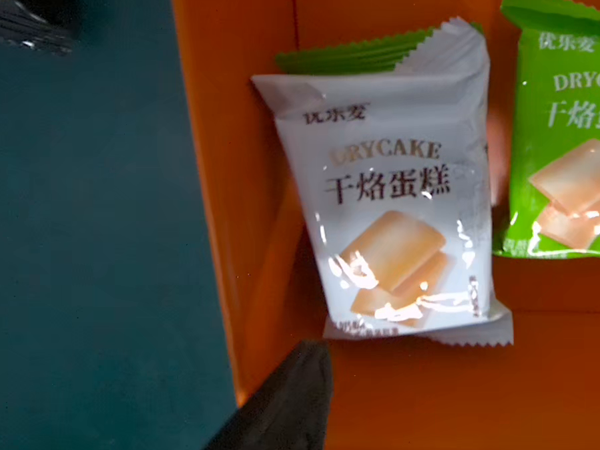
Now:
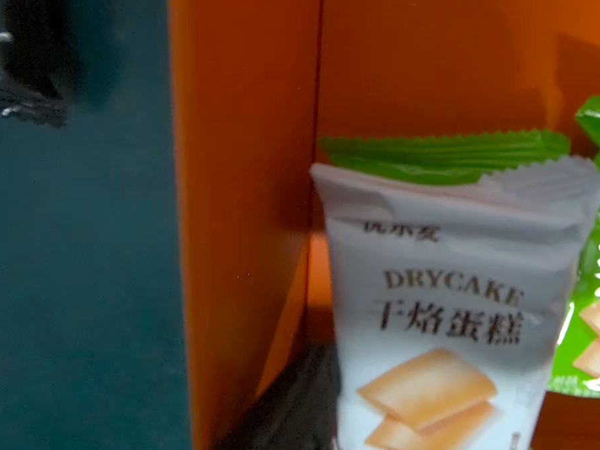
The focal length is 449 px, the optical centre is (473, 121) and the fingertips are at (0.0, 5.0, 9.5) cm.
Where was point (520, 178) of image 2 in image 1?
[426, 52]
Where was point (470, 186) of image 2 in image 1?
[391, 68]
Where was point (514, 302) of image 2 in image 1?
[436, 155]
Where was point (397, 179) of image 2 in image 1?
[329, 74]
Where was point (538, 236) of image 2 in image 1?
[443, 95]
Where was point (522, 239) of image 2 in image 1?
[433, 101]
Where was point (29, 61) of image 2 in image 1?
out of view
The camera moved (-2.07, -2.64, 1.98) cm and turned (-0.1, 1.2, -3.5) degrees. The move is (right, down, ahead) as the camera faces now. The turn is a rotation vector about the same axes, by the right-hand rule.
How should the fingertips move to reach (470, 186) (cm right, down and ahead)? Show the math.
In image 1: (391, 68)
Lens distortion: small
Corrected for the turn = (391, 68) rotated by (0.1, -1.2, 3.5) degrees = (385, 62)
Parallax in y = 62 - 186 = -124 px
Pixels from centre = 62 - 121 = -59 px
Depth = (focal length * move down - pixels from centre * move ahead) / parallax = (449 * (-2.64) - (-59) * 1.98) / (-124) = (-1185.36 - (-116.82)) / (-124) = -1068.54 / (-124) = 8.6 cm
Right of the camera = (x - centre x) * depth / focal length = (470 - 473) * 8.6 / 449 = -0.1 cm
Down from the camera = (y - centre y) * depth / focal length = (186 - 121) * 8.6 / 449 = 1.2 cm
Offset = (right, down, depth) - fingertips = (-0.1, 1.2, 8.6) - (0.0, 5.0, 9.5) = (-0.1, -3.8, -0.9) cm
Between the fingers? no
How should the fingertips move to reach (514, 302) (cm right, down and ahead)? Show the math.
In image 1: (436, 155)
Lens distortion: small
Corrected for the turn = (436, 155) rotated by (0.1, -1.2, 3.5) degrees = (425, 152)
Parallax in y = 152 - 302 = -150 px
Pixels from centre = 152 - 121 = 31 px
Depth = (focal length * move down - pixels from centre * move ahead) / parallax = (449 * (-2.64) - 31 * 1.98) / (-150) = (-1185.36 - 61.38) / (-150) = -1246.74 / (-150) = 8.3 cm
Right of the camera ~ 0.8 cm
Down from the camera ~ 3.1 cm
Offset = (right, down, depth) - fingertips = (0.8, 3.1, 8.3) - (0.0, 5.0, 9.5) = (0.8, -1.9, -1.2) cm
Between the fingers? no
